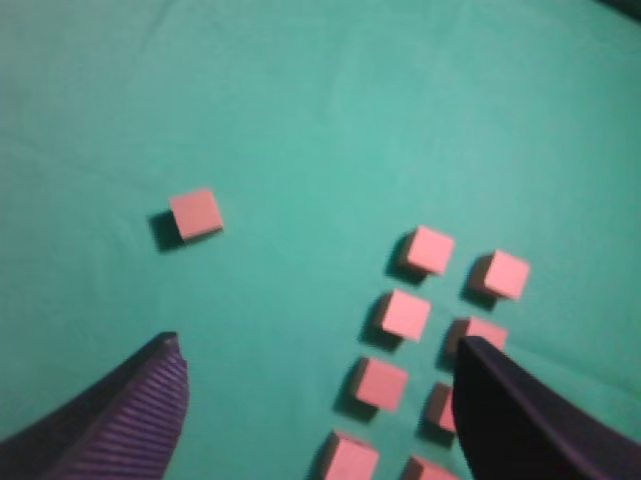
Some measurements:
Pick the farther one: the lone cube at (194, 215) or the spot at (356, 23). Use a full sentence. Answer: Of the lone cube at (194, 215) and the spot at (356, 23), the camera is farther from the spot at (356, 23).
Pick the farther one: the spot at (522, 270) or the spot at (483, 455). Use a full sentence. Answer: Of the spot at (522, 270) and the spot at (483, 455), the camera is farther from the spot at (522, 270).
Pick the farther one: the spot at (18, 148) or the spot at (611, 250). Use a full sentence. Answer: Of the spot at (18, 148) and the spot at (611, 250), the camera is farther from the spot at (611, 250).
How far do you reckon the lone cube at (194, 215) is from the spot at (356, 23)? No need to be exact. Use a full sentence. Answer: The Euclidean distance from the lone cube at (194, 215) to the spot at (356, 23) measures 22 centimeters.
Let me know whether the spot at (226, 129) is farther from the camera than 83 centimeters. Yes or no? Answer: no
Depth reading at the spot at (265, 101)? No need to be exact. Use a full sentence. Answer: From the viewpoint of this photo, the spot at (265, 101) is 40 centimeters away.
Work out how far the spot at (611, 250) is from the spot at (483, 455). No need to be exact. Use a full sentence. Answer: Going straight from the spot at (611, 250) to the spot at (483, 455) covers 39 centimeters.
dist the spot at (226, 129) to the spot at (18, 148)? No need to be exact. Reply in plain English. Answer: Straight-line distance, the spot at (226, 129) to the spot at (18, 148): 15 centimeters.
